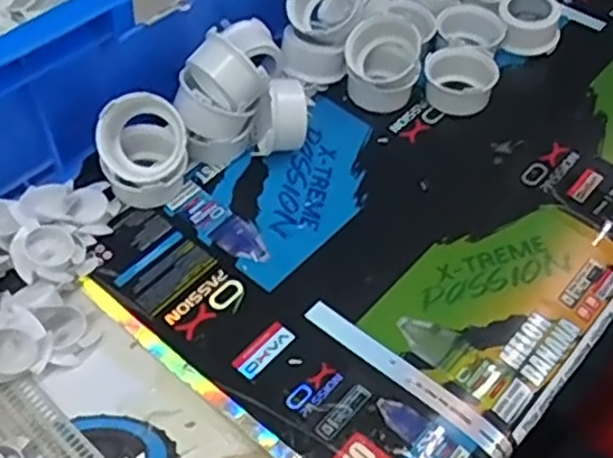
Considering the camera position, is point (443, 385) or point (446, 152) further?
point (446, 152)

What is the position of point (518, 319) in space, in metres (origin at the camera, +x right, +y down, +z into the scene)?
(0.126, 0.054, 0.428)

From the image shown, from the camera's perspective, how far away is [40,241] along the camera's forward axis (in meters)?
0.433

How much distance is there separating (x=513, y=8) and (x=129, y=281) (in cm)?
38.9

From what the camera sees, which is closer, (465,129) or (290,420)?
(290,420)

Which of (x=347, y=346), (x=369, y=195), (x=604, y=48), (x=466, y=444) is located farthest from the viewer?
(x=604, y=48)

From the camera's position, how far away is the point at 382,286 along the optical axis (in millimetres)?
448

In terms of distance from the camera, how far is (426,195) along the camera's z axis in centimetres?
49.3

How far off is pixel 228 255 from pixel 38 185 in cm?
12.9

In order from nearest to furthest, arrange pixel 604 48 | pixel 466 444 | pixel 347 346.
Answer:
pixel 466 444, pixel 347 346, pixel 604 48

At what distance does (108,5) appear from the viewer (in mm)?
418

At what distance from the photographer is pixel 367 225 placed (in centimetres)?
47.5

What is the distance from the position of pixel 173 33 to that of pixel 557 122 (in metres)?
0.282

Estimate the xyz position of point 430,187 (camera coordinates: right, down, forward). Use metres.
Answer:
(0.085, -0.028, 0.497)

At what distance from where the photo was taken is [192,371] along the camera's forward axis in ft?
1.353

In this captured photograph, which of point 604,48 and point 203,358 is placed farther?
point 604,48

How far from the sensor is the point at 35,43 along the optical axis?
406 millimetres

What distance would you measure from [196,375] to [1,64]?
20.0cm

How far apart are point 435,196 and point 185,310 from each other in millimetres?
183

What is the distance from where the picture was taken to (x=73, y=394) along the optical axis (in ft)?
1.326

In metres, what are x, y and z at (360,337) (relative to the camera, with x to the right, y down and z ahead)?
(0.032, 0.064, 0.424)

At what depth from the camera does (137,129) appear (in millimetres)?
483

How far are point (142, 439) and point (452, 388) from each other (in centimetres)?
17.1
